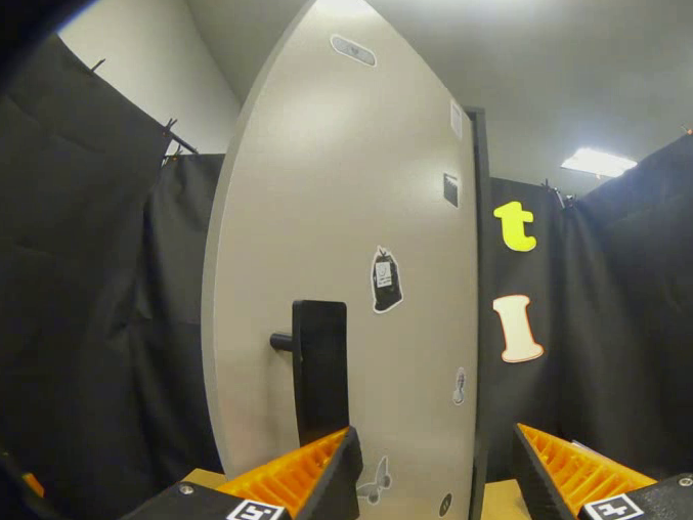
- Let me know the depth of the spot at pixel (654, 401). Reply in plain English.
- The spot at pixel (654, 401) lies at roughly 54.8 centimeters from the camera.
- What is the depth value of the spot at pixel (304, 432)? Reply in plain English.
- The depth of the spot at pixel (304, 432) is 12.3 centimeters.
- Please identify which of the spot at pixel (623, 203) and the spot at pixel (535, 264) is nearest the camera. Reply in plain English.
- Of the spot at pixel (623, 203) and the spot at pixel (535, 264), the lower depth value goes to the spot at pixel (623, 203).
- Which one is more distant from the lens: the spot at pixel (545, 265) or the spot at pixel (616, 331)? Reply in plain English.
- Of the spot at pixel (545, 265) and the spot at pixel (616, 331), the more distant from the viewpoint is the spot at pixel (545, 265).
- Depth to the spot at pixel (226, 182), please. Reply in plain English.
- In camera coordinates, the spot at pixel (226, 182) has a depth of 14.3 centimeters.
